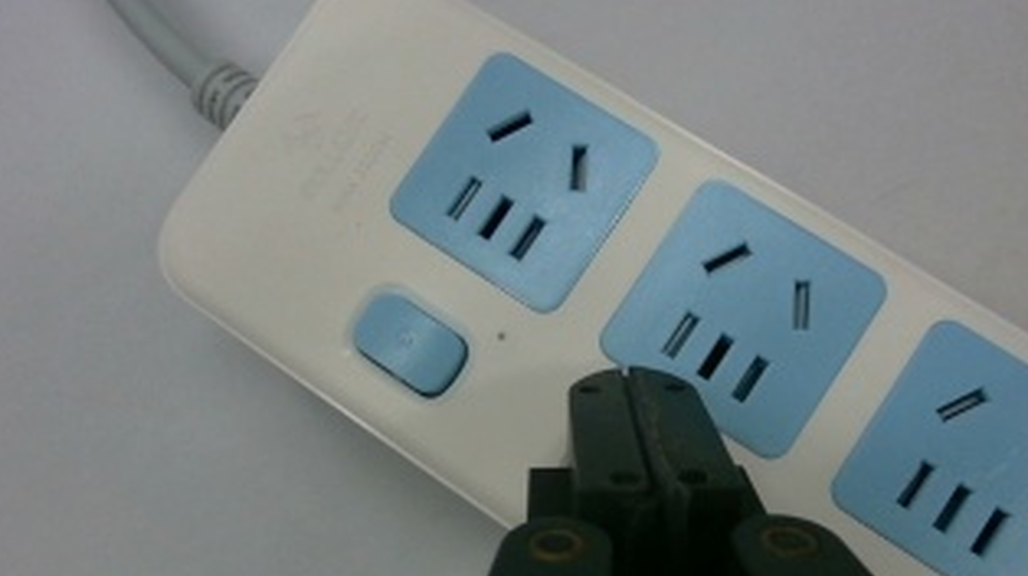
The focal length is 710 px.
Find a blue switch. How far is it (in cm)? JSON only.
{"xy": [410, 342], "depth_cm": 11.5}
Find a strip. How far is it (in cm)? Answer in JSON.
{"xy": [695, 296], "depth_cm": 11.3}
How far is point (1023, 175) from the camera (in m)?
0.14
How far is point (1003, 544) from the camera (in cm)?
10.6
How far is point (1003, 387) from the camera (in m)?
0.11
